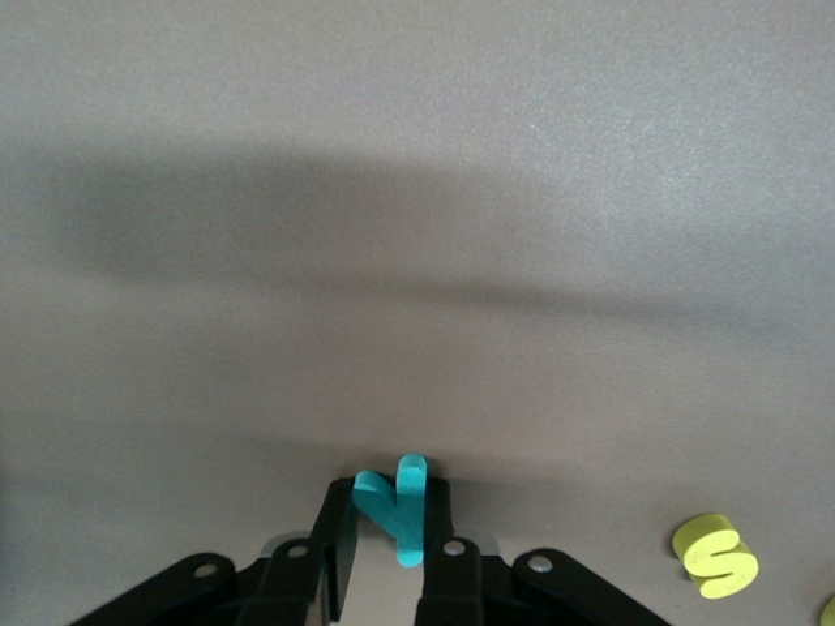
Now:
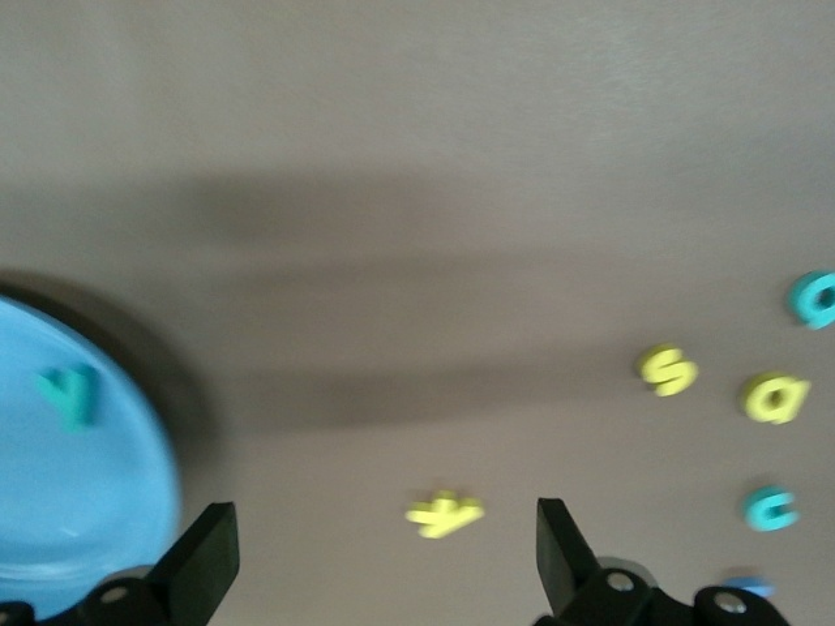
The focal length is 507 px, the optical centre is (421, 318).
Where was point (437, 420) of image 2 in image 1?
hidden
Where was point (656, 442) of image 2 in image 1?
out of view
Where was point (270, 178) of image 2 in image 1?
[122, 131]
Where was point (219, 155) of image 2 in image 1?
[36, 73]
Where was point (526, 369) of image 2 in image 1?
[496, 516]
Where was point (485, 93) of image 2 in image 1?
[511, 57]
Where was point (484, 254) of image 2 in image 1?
[461, 326]
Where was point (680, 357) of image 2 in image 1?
[736, 545]
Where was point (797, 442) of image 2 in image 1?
out of view
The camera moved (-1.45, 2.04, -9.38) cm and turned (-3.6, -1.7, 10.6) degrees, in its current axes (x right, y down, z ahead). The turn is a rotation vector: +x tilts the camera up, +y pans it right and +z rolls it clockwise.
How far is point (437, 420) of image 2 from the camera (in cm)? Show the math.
Match in image 1: hidden, so can't triangulate
Depth ~ 26.3 cm
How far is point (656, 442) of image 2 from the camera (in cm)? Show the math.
Match in image 1: out of view, so can't triangulate
Depth ~ 27.0 cm
